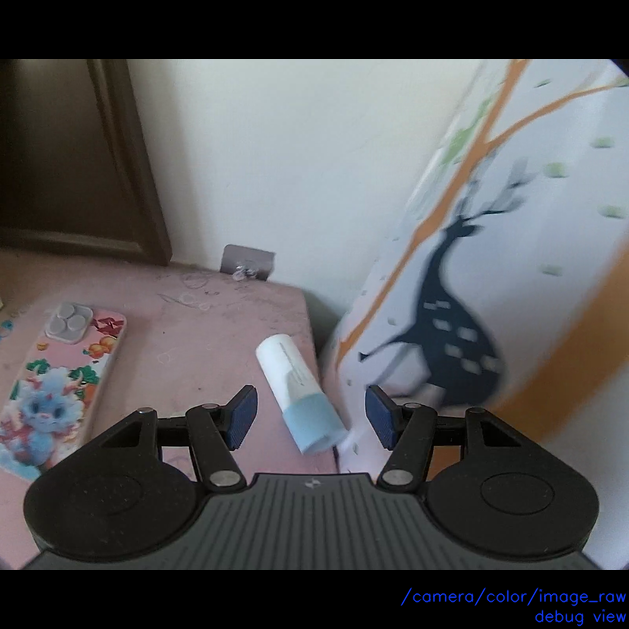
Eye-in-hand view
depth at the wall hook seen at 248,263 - 31.1 cm.
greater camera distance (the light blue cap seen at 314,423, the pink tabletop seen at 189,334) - The pink tabletop.
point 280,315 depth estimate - 29.1 cm.
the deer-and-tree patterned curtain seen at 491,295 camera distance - 9.8 cm.
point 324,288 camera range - 34.8 cm.
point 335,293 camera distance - 35.5 cm.
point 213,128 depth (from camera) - 20.2 cm.
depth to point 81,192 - 18.8 cm.
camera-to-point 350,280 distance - 34.2 cm.
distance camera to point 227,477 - 6.0 cm.
